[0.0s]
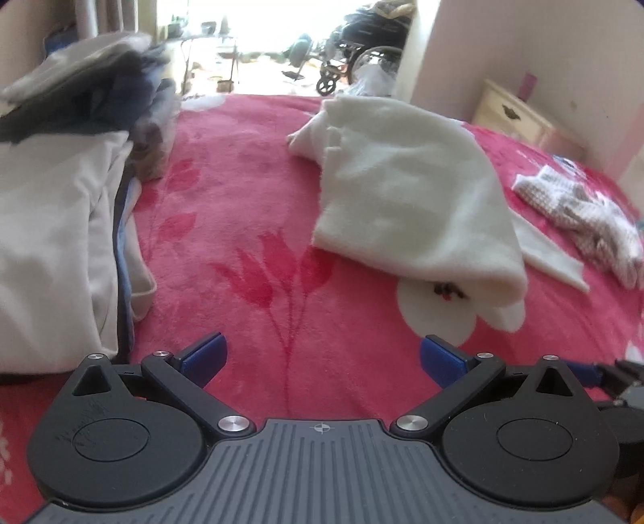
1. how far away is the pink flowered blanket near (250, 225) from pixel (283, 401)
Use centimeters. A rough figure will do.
About 20 centimetres
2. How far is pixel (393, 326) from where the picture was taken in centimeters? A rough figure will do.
About 28 centimetres
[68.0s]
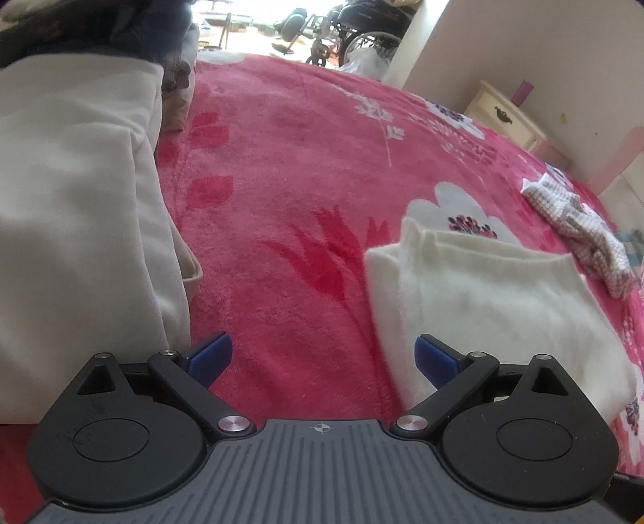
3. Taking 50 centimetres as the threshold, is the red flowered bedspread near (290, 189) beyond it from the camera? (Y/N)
N
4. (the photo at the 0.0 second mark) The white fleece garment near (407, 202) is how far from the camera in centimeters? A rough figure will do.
About 31 centimetres
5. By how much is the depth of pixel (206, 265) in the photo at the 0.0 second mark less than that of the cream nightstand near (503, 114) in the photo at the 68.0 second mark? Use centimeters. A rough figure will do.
90 centimetres
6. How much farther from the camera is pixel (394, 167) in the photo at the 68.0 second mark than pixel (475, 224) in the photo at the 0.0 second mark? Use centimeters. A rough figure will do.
11 centimetres
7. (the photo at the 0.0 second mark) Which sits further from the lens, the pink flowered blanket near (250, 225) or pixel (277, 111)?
Pixel (277, 111)
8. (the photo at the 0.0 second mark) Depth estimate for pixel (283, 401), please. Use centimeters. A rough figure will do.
About 22 centimetres
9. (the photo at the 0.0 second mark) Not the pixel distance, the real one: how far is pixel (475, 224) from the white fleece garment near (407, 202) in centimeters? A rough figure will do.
About 8 centimetres
